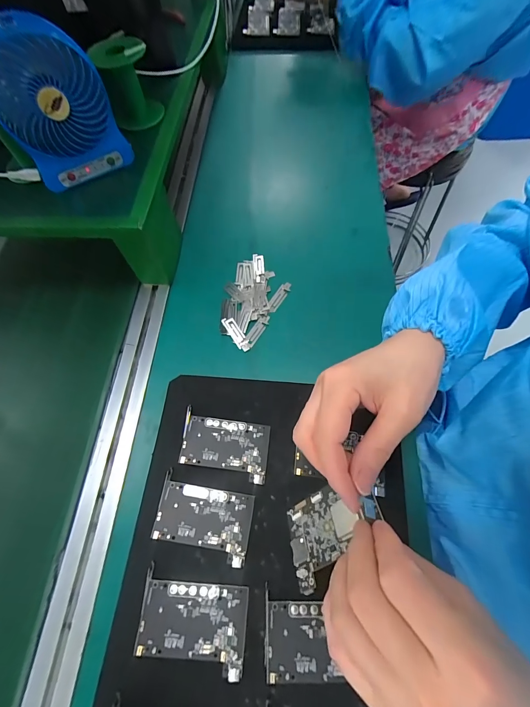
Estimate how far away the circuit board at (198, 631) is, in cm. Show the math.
Edges: (141, 611), (245, 636)
Physical size ≈ 8.8 cm
Size in the image = √((245 − 141)² + (636 − 611)²) = 107 px
Focal length ≈ 320 px
Depth = focal length × physical size ÷ size in the image = 320 × 8.8 ÷ 107 = 26.3 cm
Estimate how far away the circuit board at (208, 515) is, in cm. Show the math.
Edges: (157, 510), (249, 534)
Physical size ≈ 8.8 cm
Size in the image = √((249 − 157)² + (534 − 510)²) = 95 px
Depth = focal length × physical size ÷ size in the image = 320 × 8.8 ÷ 95 = 29.6 cm
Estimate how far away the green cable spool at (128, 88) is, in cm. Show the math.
Edges: (111, 36), (150, 128)
Physical size ≈ 12.6 cm
Size in the image = √((150 − 111)² + (128 − 36)²) = 100 px
Depth = focal length × physical size ÷ size in the image = 320 × 12.6 ÷ 100 = 40.3 cm
